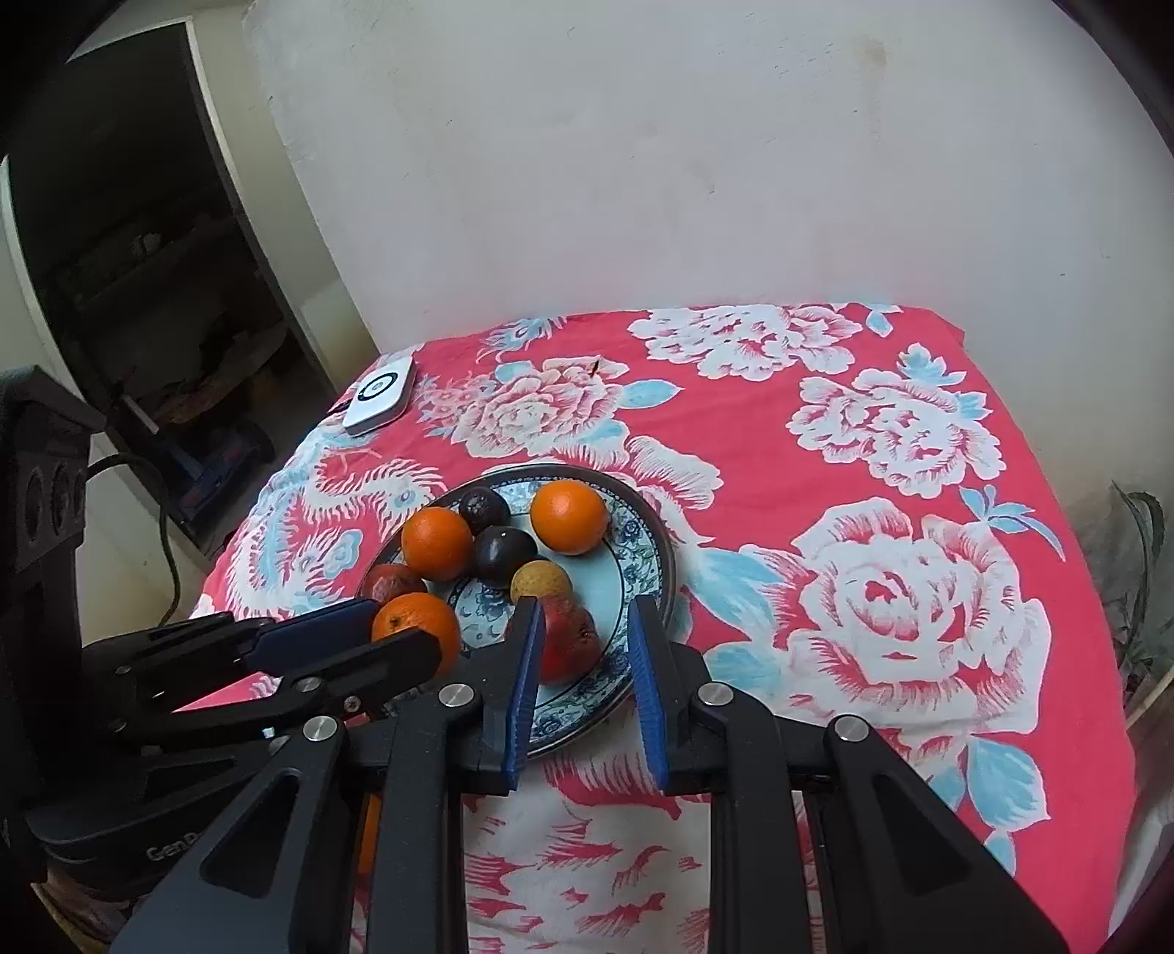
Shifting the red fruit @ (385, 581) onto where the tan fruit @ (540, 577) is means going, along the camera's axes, 6.6 centimetres to the right, 0.5 centimetres up and 0.6 centimetres back.
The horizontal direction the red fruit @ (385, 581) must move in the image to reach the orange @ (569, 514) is right.
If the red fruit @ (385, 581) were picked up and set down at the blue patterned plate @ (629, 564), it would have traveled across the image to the right.
